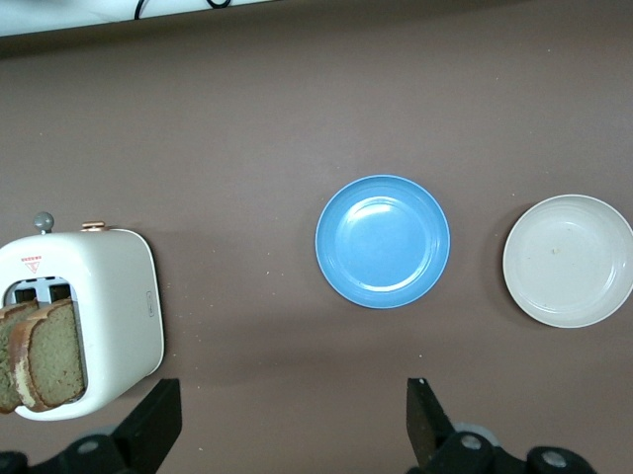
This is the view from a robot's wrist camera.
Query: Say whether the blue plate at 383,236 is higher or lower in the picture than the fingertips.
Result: higher
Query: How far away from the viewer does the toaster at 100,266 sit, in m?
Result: ~0.459 meters
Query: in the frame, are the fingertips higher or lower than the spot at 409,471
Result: higher
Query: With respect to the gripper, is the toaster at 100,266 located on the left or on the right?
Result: left
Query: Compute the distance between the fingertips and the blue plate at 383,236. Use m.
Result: ~0.438 meters
